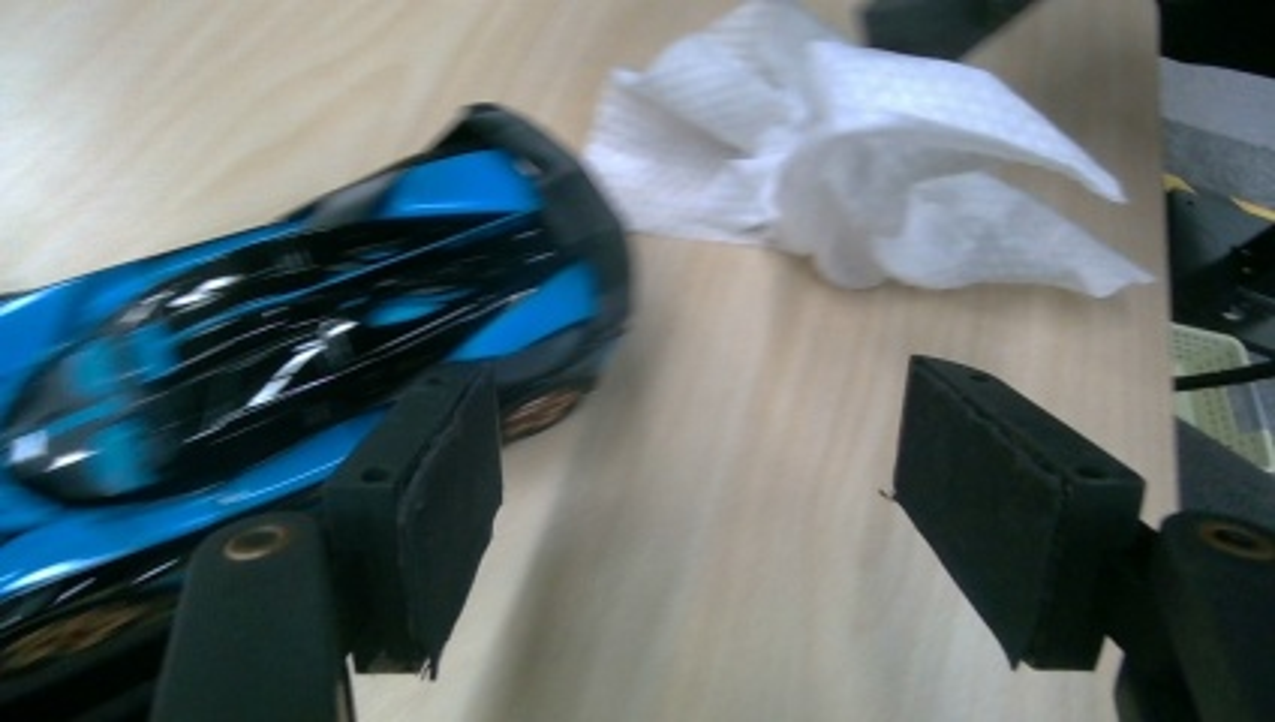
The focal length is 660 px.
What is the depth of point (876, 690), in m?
0.133
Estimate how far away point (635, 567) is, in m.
0.139
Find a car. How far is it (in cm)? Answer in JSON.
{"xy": [208, 365], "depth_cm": 11.4}
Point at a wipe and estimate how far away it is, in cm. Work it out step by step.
Location: (813, 145)
Endpoints: (848, 287), (910, 57)
Size in the image = √((910 − 848)² + (287 − 57)²) = 238 px
Physical size ≈ 5.7 cm
Depth = focal length × physical size ÷ size in the image = 660 × 5.7 ÷ 238 = 15.8 cm
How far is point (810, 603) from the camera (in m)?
0.140
